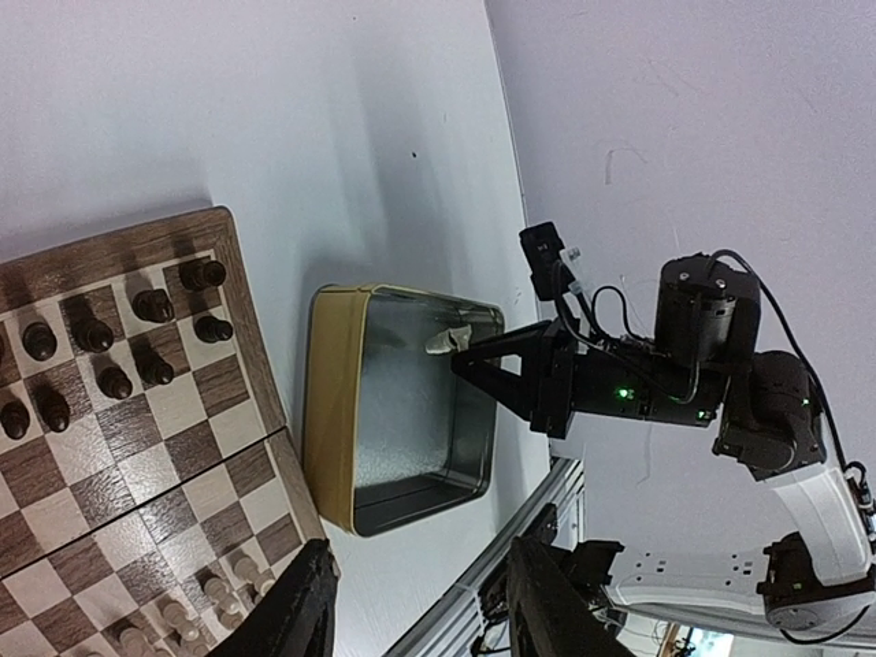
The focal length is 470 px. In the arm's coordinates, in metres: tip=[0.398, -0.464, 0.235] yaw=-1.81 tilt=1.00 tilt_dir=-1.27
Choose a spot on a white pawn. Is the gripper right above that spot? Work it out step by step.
White pawn: at (174, 615)
Spot straight below the gripper: (129, 420)
Offset right in the picture: about 0.009 m
Offset up in the picture: about -0.126 m
Picture right, in the arm's axes = (cos(yaw), sin(yaw)) = (cos(-1.81), sin(-1.81)) = (-0.237, -0.972)
Picture up, in the arm's axes = (-sin(yaw), cos(yaw)) = (0.972, -0.237)
Move = offset right * picture right + offset up * picture up = 0.009 * (-0.237, -0.972) + (-0.126) * (0.972, -0.237) = (-0.125, 0.021) m
Target = tip + move = (0.398, -0.464) + (-0.125, 0.021) = (0.273, -0.443) m
Length of the move = sqrt((-0.125)^2 + 0.021^2) = 0.127 m
Lined up (within 0.02 m)? 0.127 >= 0.02, so no
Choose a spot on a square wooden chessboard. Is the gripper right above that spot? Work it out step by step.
Square wooden chessboard: at (174, 479)
Spot straight below the gripper: (129, 420)
Offset right in the picture: about 0.025 m
Offset up in the picture: about -0.037 m
Picture right, in the arm's axes = (cos(yaw), sin(yaw)) = (cos(-1.81), sin(-1.81)) = (-0.237, -0.972)
Picture up, in the arm's axes = (-sin(yaw), cos(yaw)) = (0.972, -0.237)
Move = offset right * picture right + offset up * picture up = 0.025 * (-0.237, -0.972) + (-0.037) * (0.972, -0.237) = (-0.042, -0.016) m
Target = tip + move = (0.398, -0.464) + (-0.042, -0.016) = (0.356, -0.480) m
Length of the move = sqrt((-0.042)^2 + (-0.016)^2) = 0.045 m
Lined up (within 0.02 m)? 0.045 >= 0.02, so no
